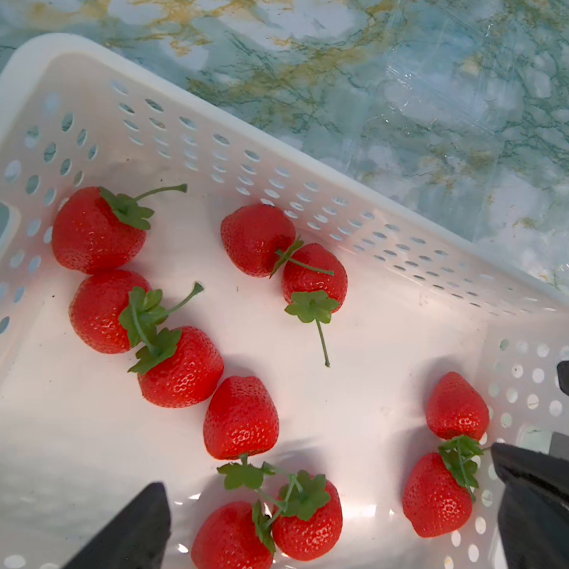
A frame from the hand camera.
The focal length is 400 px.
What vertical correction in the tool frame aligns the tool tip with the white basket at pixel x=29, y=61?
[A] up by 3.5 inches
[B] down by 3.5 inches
[A]
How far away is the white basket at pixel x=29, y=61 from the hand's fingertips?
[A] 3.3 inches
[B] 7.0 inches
[B]
